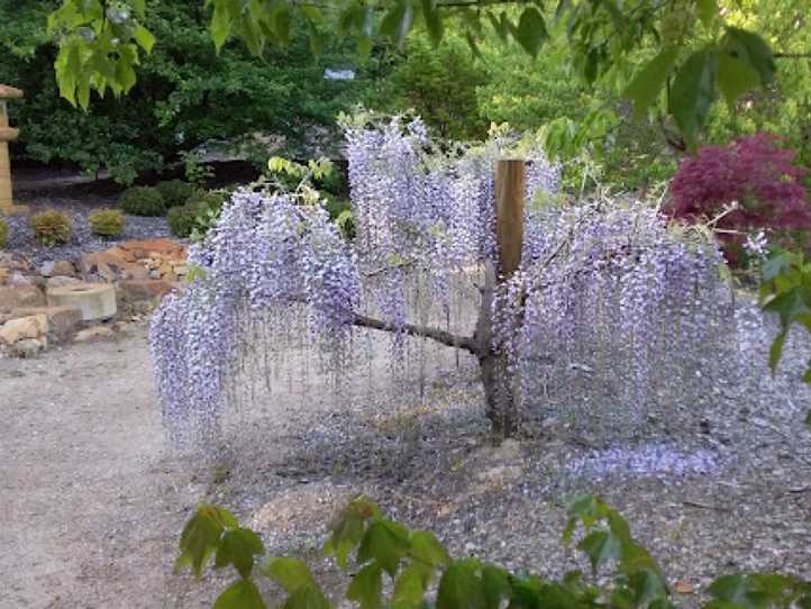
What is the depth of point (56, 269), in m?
7.723
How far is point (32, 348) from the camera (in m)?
6.254
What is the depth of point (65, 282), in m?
7.359
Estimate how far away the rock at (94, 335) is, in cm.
671.5
